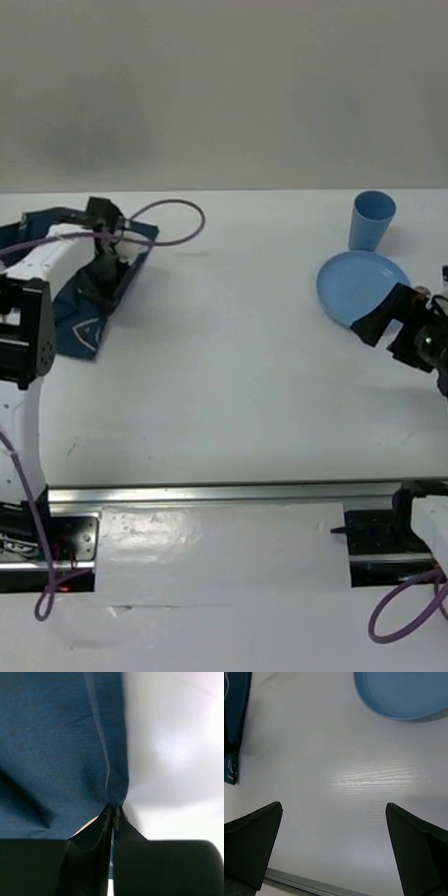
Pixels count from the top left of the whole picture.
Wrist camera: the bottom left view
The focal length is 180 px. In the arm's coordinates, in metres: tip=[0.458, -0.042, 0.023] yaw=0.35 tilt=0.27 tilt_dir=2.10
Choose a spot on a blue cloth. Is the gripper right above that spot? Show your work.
Blue cloth: at (42, 742)
Spot straight below the gripper: (115, 797)
Gap right in the image ≈ -0.053 m
Gap up in the image ≈ 0.048 m
Image right, in the arm's axes = (cos(yaw), sin(yaw)) = (cos(0.35), sin(0.35)) = (0.939, 0.343)
Image up, in the arm's axes = (-sin(yaw), cos(yaw)) = (-0.343, 0.939)
Move = gap right · image right + gap up · image up = -0.053 · (0.939, 0.343) + 0.048 · (-0.343, 0.939) = (-0.066, 0.027) m
Target = tip + move = (0.458, -0.042) + (-0.066, 0.027) = (0.392, -0.015) m
Length of the move = √((-0.066)² + 0.027²) = 0.071 m
Lined up (within 0.02 m)? 0.071 ≥ 0.02, so no
